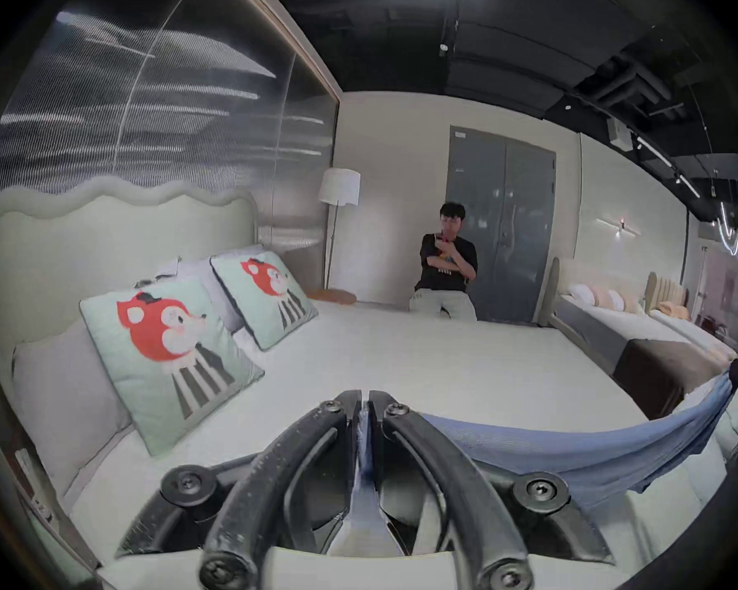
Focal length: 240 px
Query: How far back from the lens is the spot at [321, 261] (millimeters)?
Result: Approximately 2686 mm
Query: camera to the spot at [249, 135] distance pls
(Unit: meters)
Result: Approximately 1.143 m
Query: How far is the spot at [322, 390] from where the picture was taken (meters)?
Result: Approximately 0.633 m
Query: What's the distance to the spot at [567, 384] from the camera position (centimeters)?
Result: Approximately 65.3 cm
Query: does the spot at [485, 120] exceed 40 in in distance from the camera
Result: Yes
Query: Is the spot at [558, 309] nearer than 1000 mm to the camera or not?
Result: No
